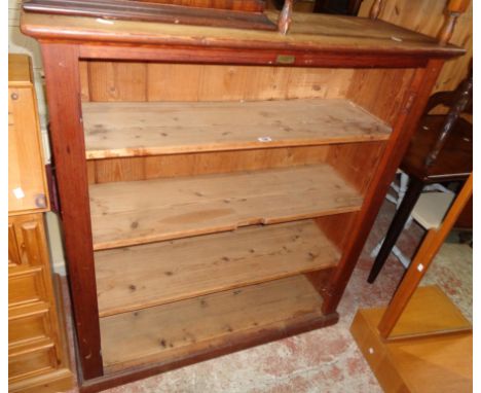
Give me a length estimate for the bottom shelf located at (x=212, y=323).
0.86 metres
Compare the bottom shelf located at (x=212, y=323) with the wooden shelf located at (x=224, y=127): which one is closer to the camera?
the wooden shelf
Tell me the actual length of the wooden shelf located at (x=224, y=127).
0.92 metres
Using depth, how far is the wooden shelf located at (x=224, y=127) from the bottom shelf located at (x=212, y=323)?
0.83 metres
